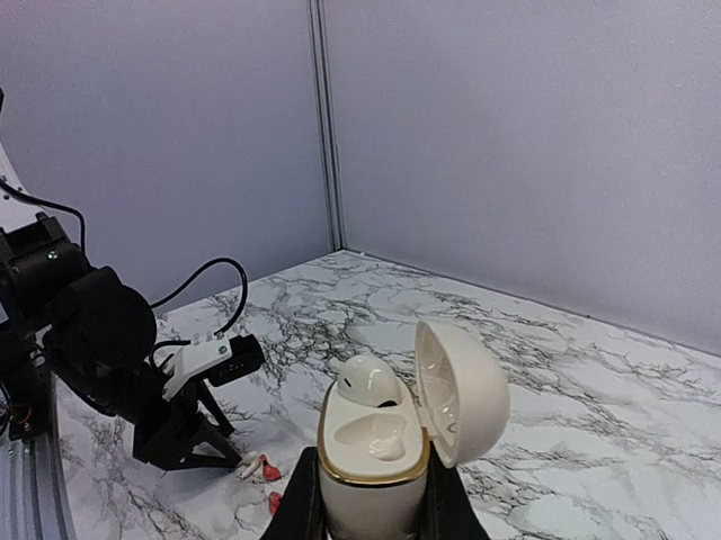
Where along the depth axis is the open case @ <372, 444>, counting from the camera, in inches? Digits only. 2.8
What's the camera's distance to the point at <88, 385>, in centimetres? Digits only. 24.9
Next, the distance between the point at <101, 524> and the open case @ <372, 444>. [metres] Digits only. 0.362
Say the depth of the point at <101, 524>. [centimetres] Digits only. 25.4
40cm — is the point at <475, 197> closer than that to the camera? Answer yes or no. No.
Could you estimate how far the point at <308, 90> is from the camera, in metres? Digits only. 0.908
